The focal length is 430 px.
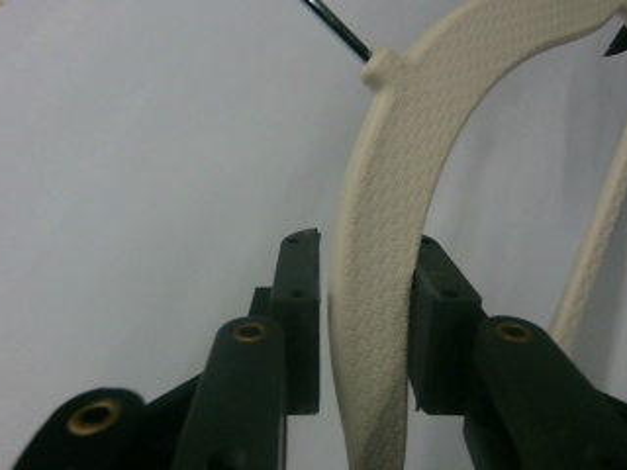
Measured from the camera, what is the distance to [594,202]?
182 mm

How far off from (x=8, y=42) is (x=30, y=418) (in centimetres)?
26.8

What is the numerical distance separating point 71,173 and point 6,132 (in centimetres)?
6.2

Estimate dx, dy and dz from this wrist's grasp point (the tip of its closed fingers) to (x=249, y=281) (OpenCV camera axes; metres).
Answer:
(-0.039, 0.012, 0.071)

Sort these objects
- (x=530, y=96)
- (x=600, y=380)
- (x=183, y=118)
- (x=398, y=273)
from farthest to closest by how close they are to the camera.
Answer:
(x=183, y=118)
(x=530, y=96)
(x=600, y=380)
(x=398, y=273)

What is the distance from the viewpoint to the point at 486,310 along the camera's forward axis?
0.16 meters

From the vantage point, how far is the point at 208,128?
0.771ft

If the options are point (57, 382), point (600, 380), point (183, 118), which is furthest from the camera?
point (183, 118)

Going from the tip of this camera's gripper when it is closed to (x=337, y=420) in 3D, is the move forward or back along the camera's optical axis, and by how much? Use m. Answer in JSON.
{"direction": "forward", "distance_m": 0.036}

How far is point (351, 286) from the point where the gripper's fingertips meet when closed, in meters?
0.03

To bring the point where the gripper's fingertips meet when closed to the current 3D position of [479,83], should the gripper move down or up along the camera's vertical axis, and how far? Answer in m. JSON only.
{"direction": "up", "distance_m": 0.038}

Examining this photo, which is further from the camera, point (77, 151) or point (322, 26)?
point (322, 26)

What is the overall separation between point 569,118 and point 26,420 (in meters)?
0.27

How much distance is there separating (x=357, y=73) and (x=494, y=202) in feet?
0.36

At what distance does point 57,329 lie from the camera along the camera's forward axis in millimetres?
183

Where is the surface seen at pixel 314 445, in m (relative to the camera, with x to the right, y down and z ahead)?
(0.000, 0.073, 0.147)

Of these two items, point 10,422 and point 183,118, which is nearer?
point 10,422

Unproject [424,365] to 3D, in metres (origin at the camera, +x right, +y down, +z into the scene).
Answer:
(0.021, 0.024, 0.078)

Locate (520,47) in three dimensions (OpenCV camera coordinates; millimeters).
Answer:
(43, -39, 86)

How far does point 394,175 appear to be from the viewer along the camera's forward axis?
0.08 meters

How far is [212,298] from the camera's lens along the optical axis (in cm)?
18.2

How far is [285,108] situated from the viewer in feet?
0.78

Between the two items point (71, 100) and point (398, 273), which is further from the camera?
point (71, 100)

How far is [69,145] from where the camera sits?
0.24 meters

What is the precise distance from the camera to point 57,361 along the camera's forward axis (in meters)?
0.17

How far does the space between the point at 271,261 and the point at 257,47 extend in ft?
0.50

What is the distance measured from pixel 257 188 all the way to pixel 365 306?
136mm
